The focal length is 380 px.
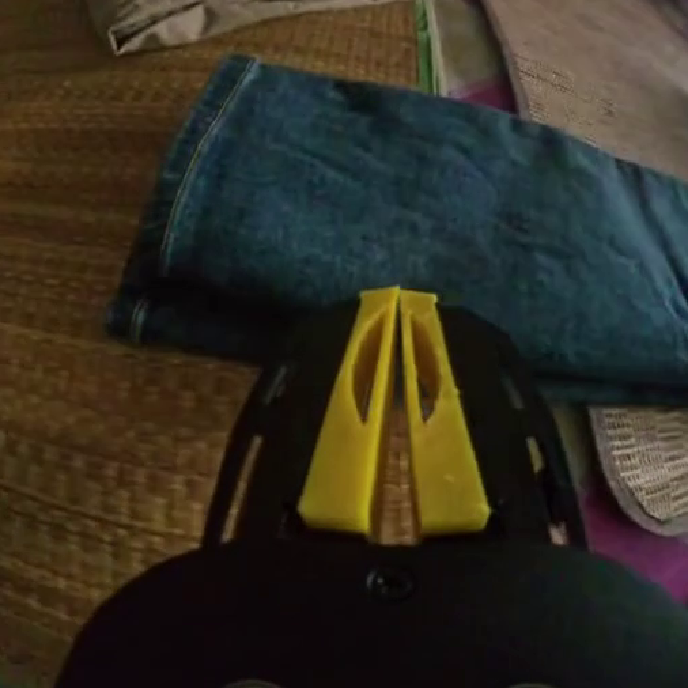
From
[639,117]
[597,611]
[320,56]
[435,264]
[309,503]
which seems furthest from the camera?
[639,117]

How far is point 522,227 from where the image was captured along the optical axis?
0.24 metres

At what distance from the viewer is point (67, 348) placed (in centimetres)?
18.2

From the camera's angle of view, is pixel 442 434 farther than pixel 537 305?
No

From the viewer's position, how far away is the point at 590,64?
384 mm

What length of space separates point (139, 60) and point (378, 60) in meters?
0.21

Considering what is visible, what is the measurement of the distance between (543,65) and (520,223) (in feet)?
0.99

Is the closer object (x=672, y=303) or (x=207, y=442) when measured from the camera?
(x=207, y=442)

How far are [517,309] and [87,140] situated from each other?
1.038 feet

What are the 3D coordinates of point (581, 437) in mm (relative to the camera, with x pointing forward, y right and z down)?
(231, 161, 70)

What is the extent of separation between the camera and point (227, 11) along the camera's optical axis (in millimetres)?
246

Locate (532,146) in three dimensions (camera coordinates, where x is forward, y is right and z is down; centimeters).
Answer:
(26.5, 15.5, -16.4)

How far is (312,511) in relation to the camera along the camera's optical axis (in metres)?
0.07

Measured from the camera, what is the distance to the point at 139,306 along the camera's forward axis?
0.18 m

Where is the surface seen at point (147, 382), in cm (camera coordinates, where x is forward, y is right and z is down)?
(18.5, -10.0, 2.1)

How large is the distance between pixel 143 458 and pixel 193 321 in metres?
0.07

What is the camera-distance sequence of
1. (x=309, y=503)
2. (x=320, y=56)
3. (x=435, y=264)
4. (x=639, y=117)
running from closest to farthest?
1. (x=309, y=503)
2. (x=435, y=264)
3. (x=320, y=56)
4. (x=639, y=117)

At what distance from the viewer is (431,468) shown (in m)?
0.07

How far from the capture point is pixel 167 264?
6.99 inches

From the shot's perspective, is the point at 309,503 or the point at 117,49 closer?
the point at 309,503

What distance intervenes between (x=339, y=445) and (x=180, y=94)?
11.27 inches

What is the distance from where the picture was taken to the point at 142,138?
0.22 metres

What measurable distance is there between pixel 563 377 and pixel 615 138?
1.083 feet
